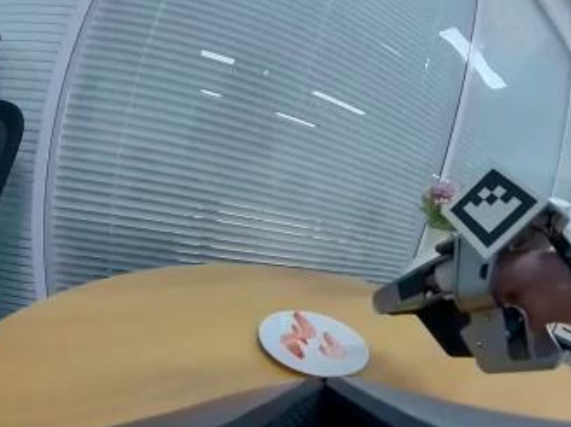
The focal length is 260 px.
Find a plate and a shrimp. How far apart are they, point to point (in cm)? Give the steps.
Plate: at (343, 358), depth: about 32.4 cm
Shrimp: at (303, 332), depth: about 35.8 cm
Gap in the image plane: about 5.8 cm
Depth gap = 35.8 - 32.4 = 3.4 cm
Straight-line distance = sqrt(gap in the image plane^2 + depth gap^2) = sqrt(5.8^2 + 3.4^2) = 6.7 cm
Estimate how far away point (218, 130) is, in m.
0.54
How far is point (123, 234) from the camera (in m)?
0.52
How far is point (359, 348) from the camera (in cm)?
35.2
